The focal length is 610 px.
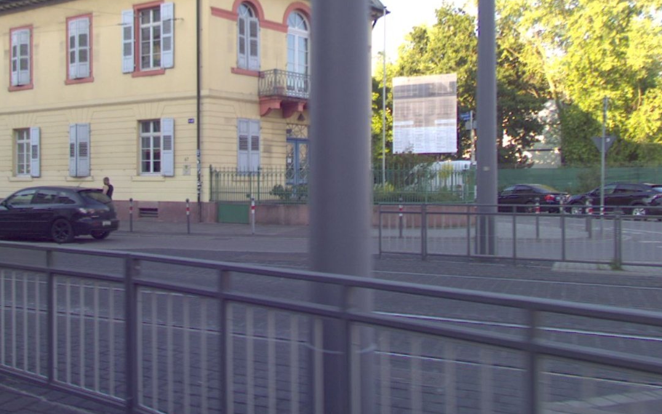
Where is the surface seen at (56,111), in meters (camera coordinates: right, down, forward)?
(-11.06, -3.74, 23.40)

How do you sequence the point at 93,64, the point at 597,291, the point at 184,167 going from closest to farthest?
the point at 597,291, the point at 184,167, the point at 93,64

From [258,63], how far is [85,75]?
685cm

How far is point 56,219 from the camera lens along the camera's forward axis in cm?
1449

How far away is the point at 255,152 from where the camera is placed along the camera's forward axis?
22345 mm

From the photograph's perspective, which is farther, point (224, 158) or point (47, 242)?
point (224, 158)

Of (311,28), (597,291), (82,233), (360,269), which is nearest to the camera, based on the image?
(311,28)

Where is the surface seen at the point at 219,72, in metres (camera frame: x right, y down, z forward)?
(-3.88, -4.55, 20.95)

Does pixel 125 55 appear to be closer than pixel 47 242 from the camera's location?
No

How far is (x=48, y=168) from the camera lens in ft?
77.9

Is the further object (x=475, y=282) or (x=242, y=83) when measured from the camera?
(x=242, y=83)

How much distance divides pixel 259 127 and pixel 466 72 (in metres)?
34.7

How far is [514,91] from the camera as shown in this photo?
53.5 meters

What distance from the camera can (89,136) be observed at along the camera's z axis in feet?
74.9

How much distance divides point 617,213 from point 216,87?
1433 cm

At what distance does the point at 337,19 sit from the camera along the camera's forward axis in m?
3.15

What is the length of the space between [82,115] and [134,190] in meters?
3.90

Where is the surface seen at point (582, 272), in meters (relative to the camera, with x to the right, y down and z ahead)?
(3.60, 0.91, 9.59)

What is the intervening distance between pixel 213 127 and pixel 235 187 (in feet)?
7.46

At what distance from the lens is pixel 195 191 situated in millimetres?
20946

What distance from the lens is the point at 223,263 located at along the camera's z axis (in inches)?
417

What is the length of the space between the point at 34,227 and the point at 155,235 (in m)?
3.53

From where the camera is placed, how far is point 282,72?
23.4 metres
